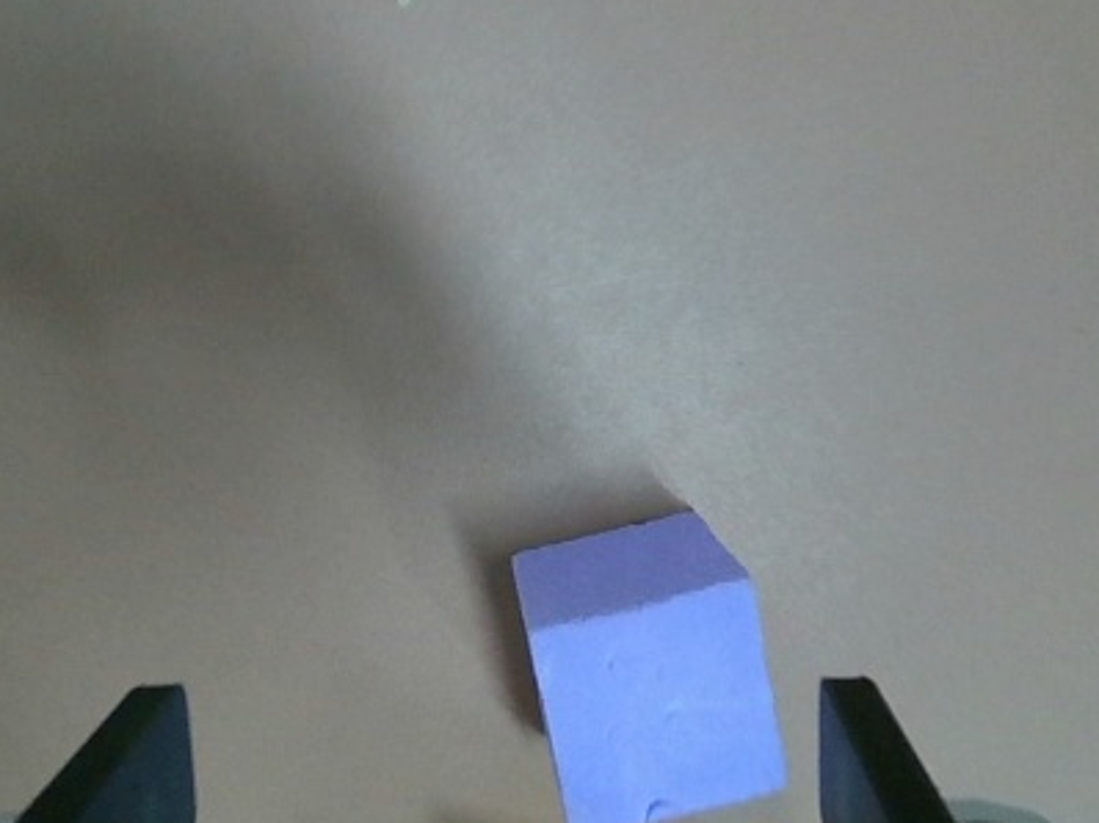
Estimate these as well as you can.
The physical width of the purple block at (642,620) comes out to 6cm.
